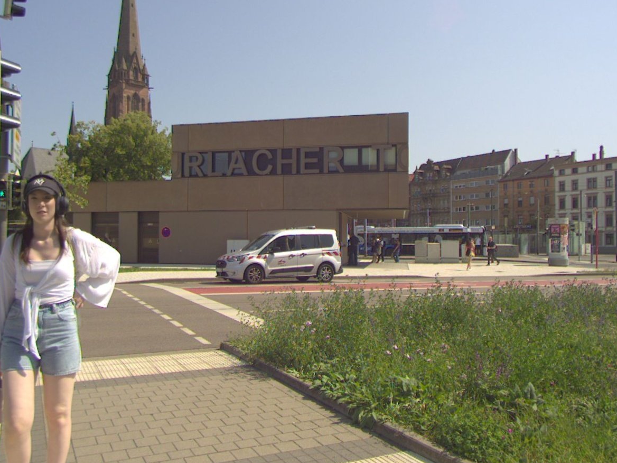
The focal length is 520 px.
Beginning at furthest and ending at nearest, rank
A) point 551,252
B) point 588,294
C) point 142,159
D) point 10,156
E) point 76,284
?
point 142,159 > point 551,252 > point 10,156 > point 588,294 > point 76,284

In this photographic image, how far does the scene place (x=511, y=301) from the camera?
7.08 metres

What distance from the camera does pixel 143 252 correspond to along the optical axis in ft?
95.7

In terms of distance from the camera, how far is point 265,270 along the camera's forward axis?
16875mm

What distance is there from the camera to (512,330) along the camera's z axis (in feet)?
20.0

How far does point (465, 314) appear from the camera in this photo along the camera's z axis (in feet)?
22.1

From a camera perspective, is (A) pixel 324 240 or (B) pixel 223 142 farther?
(B) pixel 223 142

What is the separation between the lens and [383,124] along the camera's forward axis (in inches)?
1051

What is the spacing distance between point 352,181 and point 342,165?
3.09 metres

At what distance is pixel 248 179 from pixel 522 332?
21941 mm

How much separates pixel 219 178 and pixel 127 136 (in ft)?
167

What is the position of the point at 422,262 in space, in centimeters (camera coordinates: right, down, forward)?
(631, 166, 2951)

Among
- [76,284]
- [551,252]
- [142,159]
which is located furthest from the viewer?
[142,159]

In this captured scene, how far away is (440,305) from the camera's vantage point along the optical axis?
6832 mm

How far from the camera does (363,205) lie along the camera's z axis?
26731 millimetres

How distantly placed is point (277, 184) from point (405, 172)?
6.61 m

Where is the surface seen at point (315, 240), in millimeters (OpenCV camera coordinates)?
(203, 281, 18000)

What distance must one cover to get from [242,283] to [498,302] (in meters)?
9.72

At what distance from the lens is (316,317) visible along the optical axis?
7.49 meters

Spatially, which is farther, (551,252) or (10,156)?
(551,252)

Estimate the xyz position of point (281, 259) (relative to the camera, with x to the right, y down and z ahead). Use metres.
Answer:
(-0.90, 0.90, 17.12)

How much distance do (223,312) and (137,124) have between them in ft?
238

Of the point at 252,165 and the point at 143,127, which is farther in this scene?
the point at 143,127
